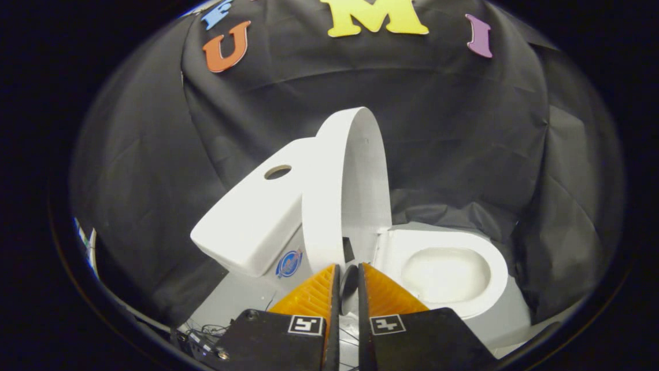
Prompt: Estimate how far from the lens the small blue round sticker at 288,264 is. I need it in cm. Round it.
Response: 22

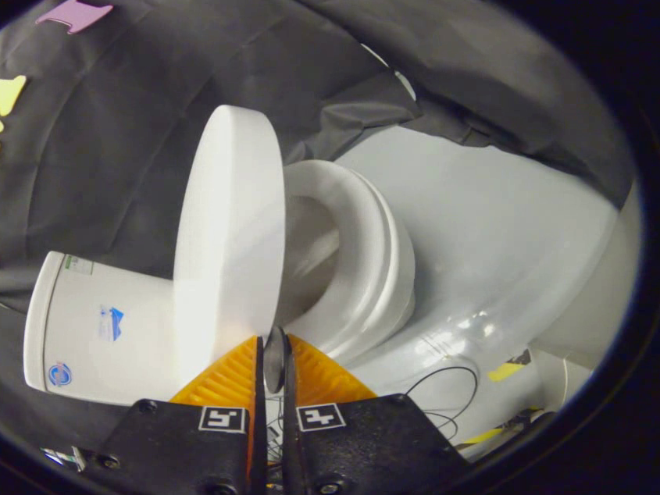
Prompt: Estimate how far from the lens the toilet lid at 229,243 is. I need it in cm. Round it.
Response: 12

